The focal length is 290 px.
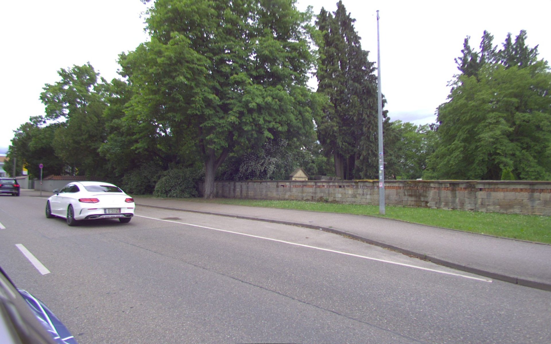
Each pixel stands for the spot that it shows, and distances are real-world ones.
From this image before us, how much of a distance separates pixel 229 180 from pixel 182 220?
11606 mm

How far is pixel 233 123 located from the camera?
62.0 ft

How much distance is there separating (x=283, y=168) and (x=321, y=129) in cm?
691

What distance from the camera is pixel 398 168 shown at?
27.2 meters

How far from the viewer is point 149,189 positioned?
28.1 meters

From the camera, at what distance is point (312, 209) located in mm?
13935

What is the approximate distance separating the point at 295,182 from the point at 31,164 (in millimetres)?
36991

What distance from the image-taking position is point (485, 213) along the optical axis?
11.8m

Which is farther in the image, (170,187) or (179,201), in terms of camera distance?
(170,187)

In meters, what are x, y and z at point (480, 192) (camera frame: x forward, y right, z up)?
(12.07, 8.80, -0.89)

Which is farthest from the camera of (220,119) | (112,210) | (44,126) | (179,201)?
(44,126)

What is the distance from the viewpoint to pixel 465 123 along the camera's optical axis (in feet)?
98.0

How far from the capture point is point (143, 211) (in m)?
8.95

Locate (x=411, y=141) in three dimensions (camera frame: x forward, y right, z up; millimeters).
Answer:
(55216, 27042, 5610)

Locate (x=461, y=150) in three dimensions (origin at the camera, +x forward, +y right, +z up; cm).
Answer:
(2797, 1861, 198)

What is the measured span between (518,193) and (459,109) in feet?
75.1

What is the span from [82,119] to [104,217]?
1005 inches

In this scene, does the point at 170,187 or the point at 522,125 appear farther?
the point at 522,125

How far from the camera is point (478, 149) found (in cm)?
2952

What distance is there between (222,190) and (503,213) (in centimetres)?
1704

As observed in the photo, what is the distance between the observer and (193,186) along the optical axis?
2362 cm

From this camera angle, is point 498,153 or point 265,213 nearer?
point 265,213

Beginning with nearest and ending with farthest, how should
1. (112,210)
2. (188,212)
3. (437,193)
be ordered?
(112,210) → (437,193) → (188,212)
